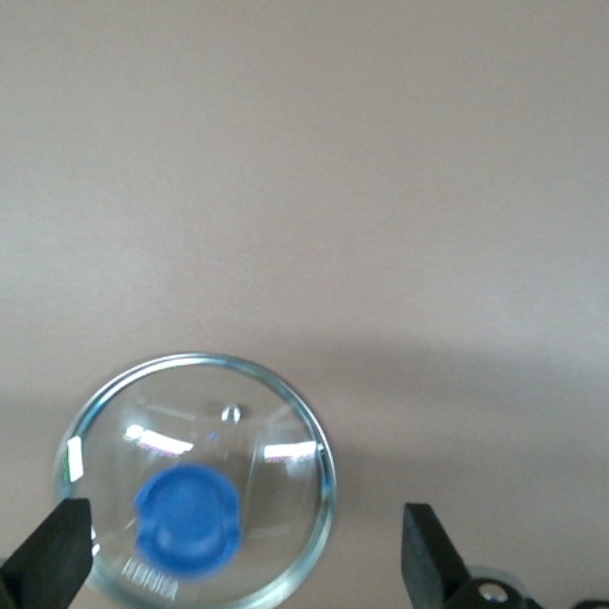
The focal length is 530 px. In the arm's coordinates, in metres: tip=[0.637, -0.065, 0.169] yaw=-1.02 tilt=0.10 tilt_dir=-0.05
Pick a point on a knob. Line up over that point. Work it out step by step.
Knob: pixel (188, 518)
Where the gripper would land: (249, 431)
Gap right in the picture ≈ -0.033 m
Gap up in the picture ≈ -0.034 m
Picture right, in the arm's axes = (cos(yaw), sin(yaw)) = (cos(-1.02), sin(-1.02)) = (0.523, -0.852)
Picture up, in the arm's axes = (-sin(yaw), cos(yaw)) = (0.852, 0.523)
Move = gap right × picture right + gap up × picture up = -0.033 × (0.523, -0.852) + (-0.034) × (0.852, 0.523) = (-0.046, 0.010) m
New position = tip + move = (0.637, -0.065) + (-0.046, 0.010) = (0.591, -0.055) m
Distance to move = √((-0.046)² + 0.010²) = 0.047 m
Already lined up (within 0.02 m)? 0.047 ≥ 0.02, so no
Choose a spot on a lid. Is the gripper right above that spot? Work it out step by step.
Lid: pixel (263, 423)
Where the gripper would land: (249, 431)
Gap right in the picture ≈ 0.009 m
Gap up in the picture ≈ 0.005 m
Picture right, in the arm's axes = (cos(yaw), sin(yaw)) = (cos(-1.02), sin(-1.02)) = (0.523, -0.852)
Picture up, in the arm's axes = (-sin(yaw), cos(yaw)) = (0.852, 0.523)
Move = gap right × picture right + gap up × picture up = 0.009 × (0.523, -0.852) + 0.005 × (0.852, 0.523) = (0.009, -0.005) m
New position = tip + move = (0.637, -0.065) + (0.009, -0.005) = (0.646, -0.070) m
Distance to move = √(0.009² + (-0.005)²) = 0.010 m
Lined up (within 0.02 m)? 0.010 < 0.02, so yes
